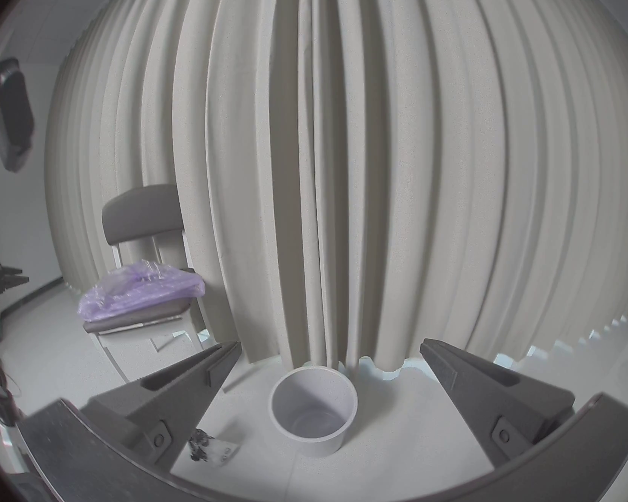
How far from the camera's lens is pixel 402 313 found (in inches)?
24.72

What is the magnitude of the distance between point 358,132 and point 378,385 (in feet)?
2.964

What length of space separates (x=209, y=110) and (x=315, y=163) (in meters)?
0.371

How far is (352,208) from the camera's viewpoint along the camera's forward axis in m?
0.506

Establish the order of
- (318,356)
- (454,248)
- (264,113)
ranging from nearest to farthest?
(264,113) → (454,248) → (318,356)

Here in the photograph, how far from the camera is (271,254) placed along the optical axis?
0.589m

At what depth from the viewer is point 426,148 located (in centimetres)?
41.3

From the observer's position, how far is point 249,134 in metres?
0.530

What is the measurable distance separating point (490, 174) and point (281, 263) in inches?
25.39

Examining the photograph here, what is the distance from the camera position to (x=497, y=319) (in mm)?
504

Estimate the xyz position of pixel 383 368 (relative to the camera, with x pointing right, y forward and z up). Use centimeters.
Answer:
(28.7, 72.3, -50.6)

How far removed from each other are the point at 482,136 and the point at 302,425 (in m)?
1.046

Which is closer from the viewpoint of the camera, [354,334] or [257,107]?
[257,107]

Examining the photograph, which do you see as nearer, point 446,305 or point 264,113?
point 264,113

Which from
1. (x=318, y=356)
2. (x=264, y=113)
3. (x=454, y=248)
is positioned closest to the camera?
(x=264, y=113)

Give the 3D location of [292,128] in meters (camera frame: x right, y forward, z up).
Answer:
(-0.066, 0.489, 0.340)

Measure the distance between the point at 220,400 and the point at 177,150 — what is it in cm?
97.2

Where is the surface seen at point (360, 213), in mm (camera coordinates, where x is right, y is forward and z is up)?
(118, 481, 95)

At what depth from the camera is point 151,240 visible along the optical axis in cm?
78.8

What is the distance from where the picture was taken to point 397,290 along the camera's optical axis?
0.599 metres

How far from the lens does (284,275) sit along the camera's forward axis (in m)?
0.611

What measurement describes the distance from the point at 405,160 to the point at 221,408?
1053mm
